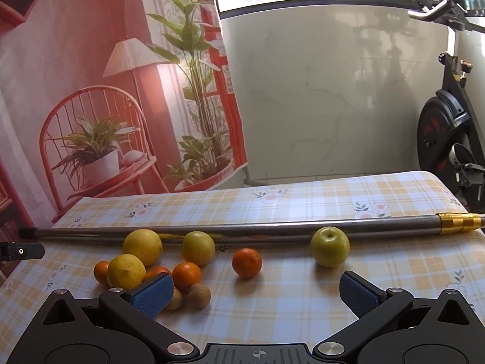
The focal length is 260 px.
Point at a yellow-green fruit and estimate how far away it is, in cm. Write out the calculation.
Position in the image: (198, 247)
Opposite edges: (181, 249), (215, 249)
Size in the image = 215 - 181 = 34 px
Real size: about 4.5 cm
Distance from the camera = focal length * real size / size in the image = 260 * 4.5 / 34 = 34.4 cm
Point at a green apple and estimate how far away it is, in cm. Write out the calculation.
Position in the image: (330, 251)
Opposite edges: (330, 226), (330, 268)
Size in the image = 268 - 226 = 42 px
Real size: about 4.8 cm
Distance from the camera = focal length * real size / size in the image = 260 * 4.8 / 42 = 29.7 cm
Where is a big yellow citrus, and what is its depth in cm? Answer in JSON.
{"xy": [142, 246], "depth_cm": 32.9}
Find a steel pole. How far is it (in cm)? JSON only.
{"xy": [233, 229], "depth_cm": 35.1}
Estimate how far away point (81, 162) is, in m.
0.692
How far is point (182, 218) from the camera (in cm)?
44.9
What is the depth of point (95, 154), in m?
0.726
